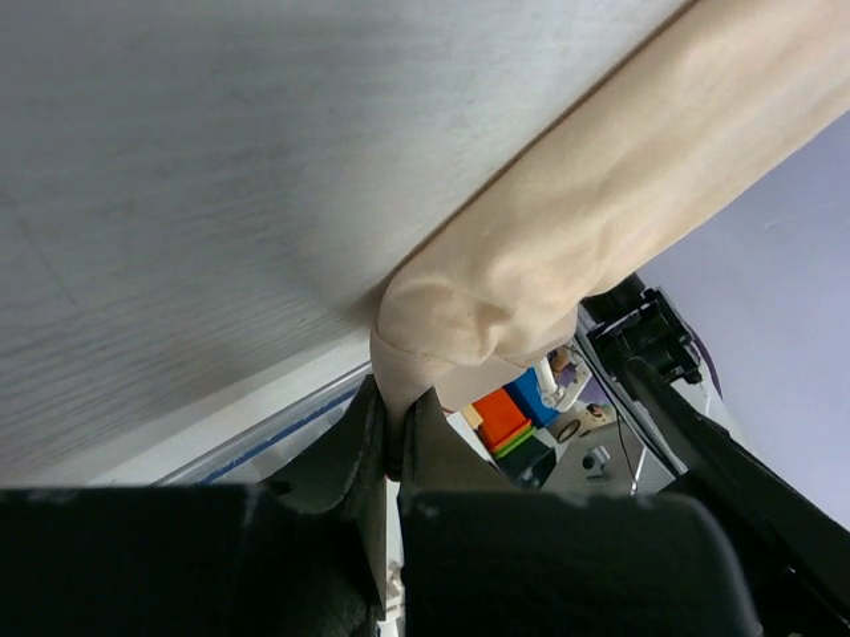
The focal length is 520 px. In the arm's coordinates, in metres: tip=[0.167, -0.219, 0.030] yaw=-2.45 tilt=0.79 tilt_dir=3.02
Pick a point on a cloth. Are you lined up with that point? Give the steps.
Cloth: at (739, 82)
Going straight down, the gripper lands at: (363, 323)
Gap right in the picture ≈ 0.096 m
Gap up in the picture ≈ 0.048 m
Picture right, in the arm's axes = (cos(yaw), sin(yaw)) = (cos(-2.45), sin(-2.45)) = (-0.770, -0.638)
Picture up, in the arm's axes = (-sin(yaw), cos(yaw)) = (0.638, -0.770)
Move = gap right * picture right + gap up * picture up = 0.096 * (-0.770, -0.638) + 0.048 * (0.638, -0.770) = (-0.043, -0.098) m
Target = tip + move = (0.167, -0.219) + (-0.043, -0.098) = (0.124, -0.317) m
Length of the move = sqrt((-0.043)^2 + (-0.098)^2) = 0.107 m
Lined up (within 0.02 m)? 0.107 >= 0.02, so no
